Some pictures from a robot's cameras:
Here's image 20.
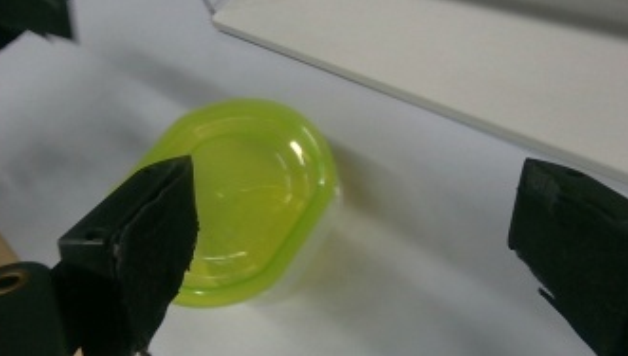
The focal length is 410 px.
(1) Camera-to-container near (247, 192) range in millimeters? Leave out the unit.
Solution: 192
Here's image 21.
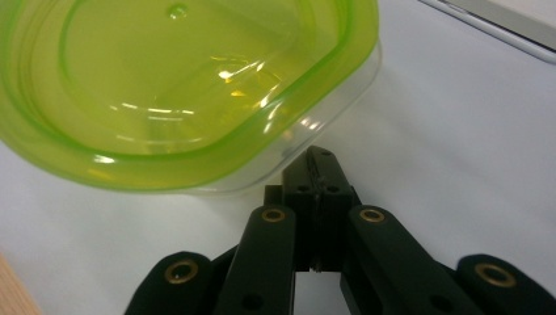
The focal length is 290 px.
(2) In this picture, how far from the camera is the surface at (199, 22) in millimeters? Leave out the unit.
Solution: 158
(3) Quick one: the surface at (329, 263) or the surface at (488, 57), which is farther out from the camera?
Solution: surface at (488, 57)
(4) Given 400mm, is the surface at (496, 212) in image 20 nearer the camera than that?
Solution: Yes
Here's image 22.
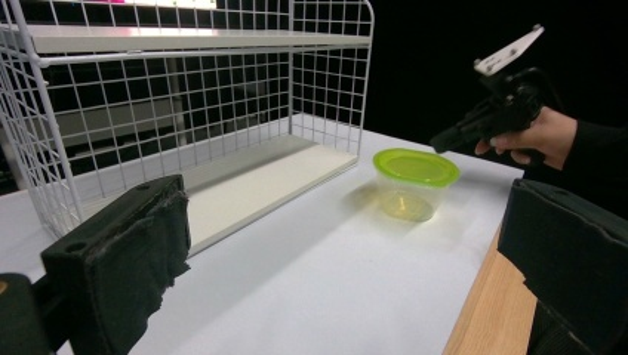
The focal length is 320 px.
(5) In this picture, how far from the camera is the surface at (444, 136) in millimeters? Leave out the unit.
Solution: 453
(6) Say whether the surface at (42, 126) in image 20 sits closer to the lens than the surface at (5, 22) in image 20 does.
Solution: No
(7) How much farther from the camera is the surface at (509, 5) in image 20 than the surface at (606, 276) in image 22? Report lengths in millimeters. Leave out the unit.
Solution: 205
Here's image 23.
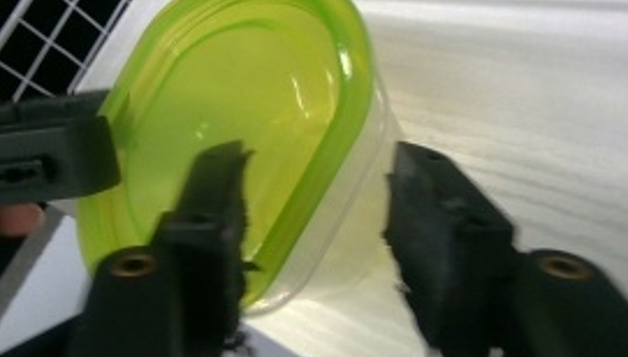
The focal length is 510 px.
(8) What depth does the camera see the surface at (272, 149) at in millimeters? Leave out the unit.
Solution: 147
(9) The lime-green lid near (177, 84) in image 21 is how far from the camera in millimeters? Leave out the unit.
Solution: 133
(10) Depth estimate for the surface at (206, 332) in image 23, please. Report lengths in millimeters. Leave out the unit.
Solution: 80
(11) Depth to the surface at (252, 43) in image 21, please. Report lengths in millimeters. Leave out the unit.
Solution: 146
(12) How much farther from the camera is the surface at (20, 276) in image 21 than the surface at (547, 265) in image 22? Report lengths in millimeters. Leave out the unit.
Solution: 35
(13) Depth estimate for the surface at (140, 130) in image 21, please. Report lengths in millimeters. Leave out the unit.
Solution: 120
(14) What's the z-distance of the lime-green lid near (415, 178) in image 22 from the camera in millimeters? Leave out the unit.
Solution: 358
